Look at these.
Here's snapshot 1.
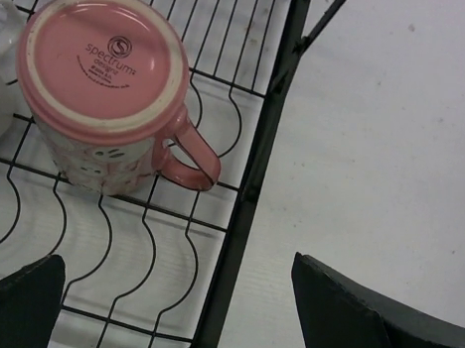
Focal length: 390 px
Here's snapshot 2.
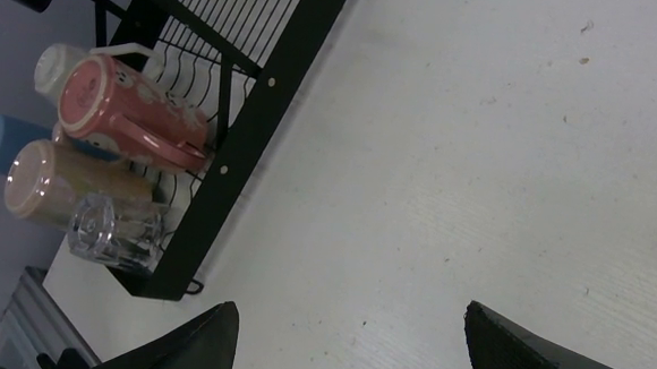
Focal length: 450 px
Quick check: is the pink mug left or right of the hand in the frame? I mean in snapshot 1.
left
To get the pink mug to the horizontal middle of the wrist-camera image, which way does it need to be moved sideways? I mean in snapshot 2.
right
